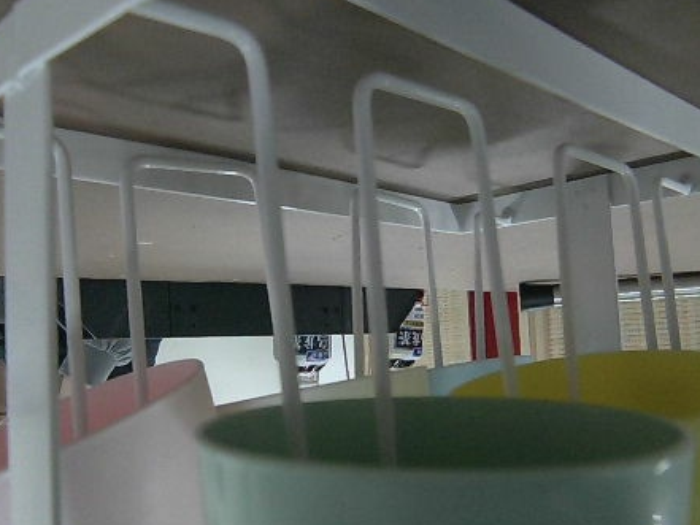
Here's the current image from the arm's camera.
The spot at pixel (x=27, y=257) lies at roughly 13 cm from the camera.
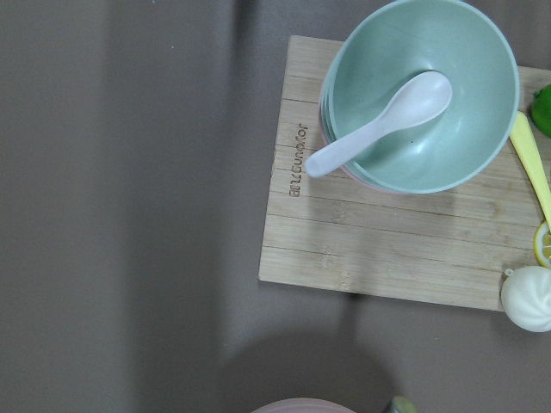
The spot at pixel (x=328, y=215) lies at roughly 38 cm from the camera.
